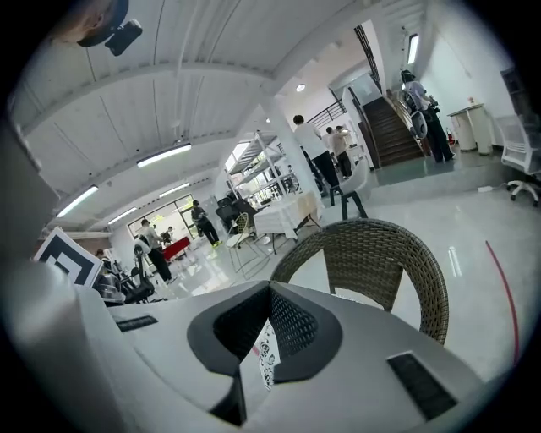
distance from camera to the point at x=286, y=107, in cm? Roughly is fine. 575 cm
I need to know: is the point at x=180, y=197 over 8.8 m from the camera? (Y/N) N
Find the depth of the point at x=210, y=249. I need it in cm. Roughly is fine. 371 cm
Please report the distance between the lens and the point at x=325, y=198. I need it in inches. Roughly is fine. 92 in
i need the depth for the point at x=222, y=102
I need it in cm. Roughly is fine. 189 cm
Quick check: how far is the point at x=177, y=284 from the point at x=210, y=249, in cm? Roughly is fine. 164 cm
